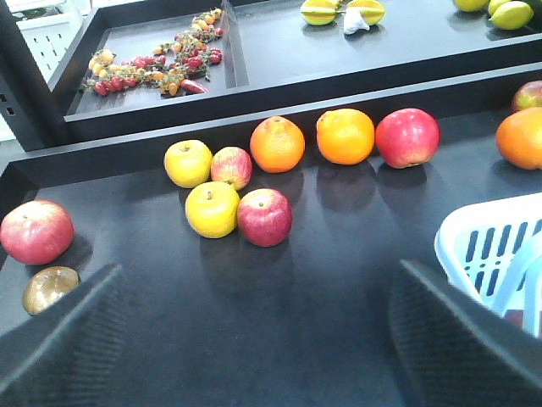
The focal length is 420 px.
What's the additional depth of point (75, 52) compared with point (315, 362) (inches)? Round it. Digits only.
24
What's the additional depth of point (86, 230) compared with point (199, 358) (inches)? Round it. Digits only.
7
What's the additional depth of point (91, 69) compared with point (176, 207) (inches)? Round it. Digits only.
16
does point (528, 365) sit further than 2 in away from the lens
Yes.
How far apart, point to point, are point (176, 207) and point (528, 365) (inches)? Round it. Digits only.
25
